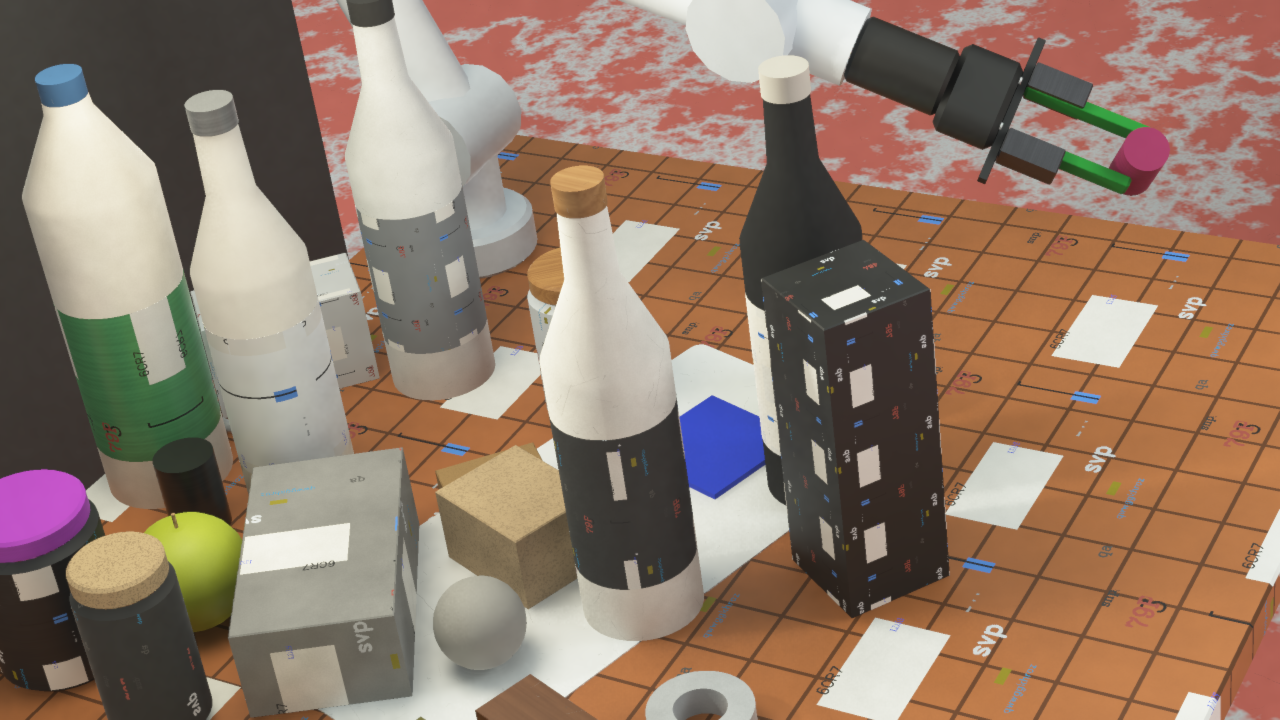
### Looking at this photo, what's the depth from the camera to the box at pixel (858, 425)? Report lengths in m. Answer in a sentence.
I'd estimate 1.36 meters.

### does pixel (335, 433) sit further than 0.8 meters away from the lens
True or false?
True

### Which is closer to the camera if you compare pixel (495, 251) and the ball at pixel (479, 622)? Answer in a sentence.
The closer one is the ball at pixel (479, 622).

